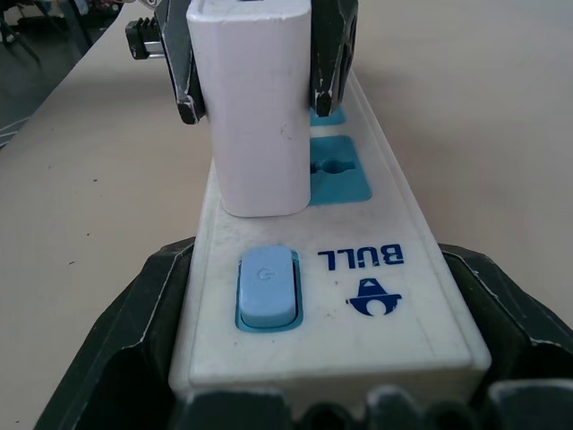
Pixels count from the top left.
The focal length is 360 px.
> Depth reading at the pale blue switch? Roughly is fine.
69 millimetres
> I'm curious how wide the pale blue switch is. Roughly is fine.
11 millimetres
